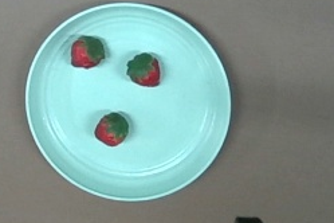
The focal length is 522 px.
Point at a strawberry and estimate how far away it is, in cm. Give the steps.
Location: (87, 53)
Edges: (71, 52), (105, 52)
Apparent span = 105 - 71 = 34 px
Physical span ≈ 3.2 cm
Depth = focal length * physical span / apparent span = 522 * 3.2 / 34 = 49.1 cm
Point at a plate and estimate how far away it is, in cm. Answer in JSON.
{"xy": [184, 132], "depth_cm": 52.2}
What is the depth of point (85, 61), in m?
0.490
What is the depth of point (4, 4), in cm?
52.4
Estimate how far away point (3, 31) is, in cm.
53.0
